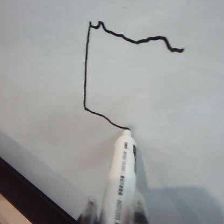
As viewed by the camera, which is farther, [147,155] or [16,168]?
[16,168]

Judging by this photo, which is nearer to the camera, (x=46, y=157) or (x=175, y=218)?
(x=175, y=218)

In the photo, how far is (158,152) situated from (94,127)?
65mm

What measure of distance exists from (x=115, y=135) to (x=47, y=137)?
0.368 feet

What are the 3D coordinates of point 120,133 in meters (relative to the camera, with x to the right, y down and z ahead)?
(0.007, 0.017, 0.195)

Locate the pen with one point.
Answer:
(119, 186)

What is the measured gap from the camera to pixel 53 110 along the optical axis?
0.820 feet

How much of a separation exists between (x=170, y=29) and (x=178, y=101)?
0.139ft

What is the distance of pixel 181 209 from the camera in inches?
7.14

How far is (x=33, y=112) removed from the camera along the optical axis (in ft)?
0.918

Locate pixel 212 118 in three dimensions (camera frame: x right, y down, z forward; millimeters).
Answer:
(57, 4, 134)

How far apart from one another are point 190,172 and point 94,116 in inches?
3.55

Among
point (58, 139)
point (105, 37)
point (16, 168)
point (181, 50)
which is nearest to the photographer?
point (181, 50)

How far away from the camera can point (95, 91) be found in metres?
0.195

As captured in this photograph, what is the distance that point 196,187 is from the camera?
16.3 centimetres

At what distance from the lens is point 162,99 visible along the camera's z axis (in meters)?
0.153

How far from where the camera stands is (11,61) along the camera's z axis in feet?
0.873

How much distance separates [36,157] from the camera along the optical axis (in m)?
0.327
